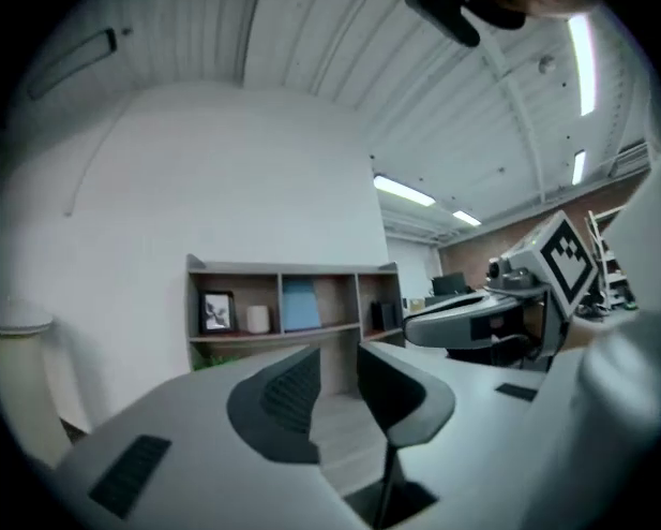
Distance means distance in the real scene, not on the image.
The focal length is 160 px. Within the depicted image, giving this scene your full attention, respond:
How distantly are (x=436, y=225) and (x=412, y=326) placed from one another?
14.261ft

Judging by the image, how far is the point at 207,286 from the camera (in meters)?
0.53

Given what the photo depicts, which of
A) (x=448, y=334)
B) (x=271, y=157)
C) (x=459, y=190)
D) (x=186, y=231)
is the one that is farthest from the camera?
(x=459, y=190)

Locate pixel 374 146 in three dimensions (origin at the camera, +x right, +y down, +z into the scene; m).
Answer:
(0.523, -1.429, 1.639)

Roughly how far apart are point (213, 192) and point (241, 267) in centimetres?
38.3

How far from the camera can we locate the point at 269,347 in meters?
0.57

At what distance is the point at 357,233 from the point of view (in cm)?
85.6

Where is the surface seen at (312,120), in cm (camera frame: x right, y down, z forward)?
(-13.7, -104.0, 92.6)

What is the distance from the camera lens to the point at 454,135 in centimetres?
130.6

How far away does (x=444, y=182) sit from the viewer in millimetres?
2152

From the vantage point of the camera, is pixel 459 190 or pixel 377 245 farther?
pixel 459 190

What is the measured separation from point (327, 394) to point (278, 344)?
12.69 inches

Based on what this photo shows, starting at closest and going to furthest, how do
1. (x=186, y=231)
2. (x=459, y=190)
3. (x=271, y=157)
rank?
1. (x=186, y=231)
2. (x=271, y=157)
3. (x=459, y=190)

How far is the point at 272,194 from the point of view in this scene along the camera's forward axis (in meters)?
0.71

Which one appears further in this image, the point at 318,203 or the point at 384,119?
the point at 384,119

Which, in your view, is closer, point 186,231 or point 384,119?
point 186,231

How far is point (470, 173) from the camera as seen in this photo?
6.004 ft

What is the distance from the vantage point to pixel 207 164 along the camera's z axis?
1.989 feet

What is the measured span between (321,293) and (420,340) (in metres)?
0.60

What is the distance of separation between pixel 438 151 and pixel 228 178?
2.37 metres

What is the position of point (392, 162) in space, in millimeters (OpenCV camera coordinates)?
(835, -1388, 1874)

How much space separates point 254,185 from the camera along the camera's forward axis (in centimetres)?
68.6

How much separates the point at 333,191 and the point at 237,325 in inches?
31.67
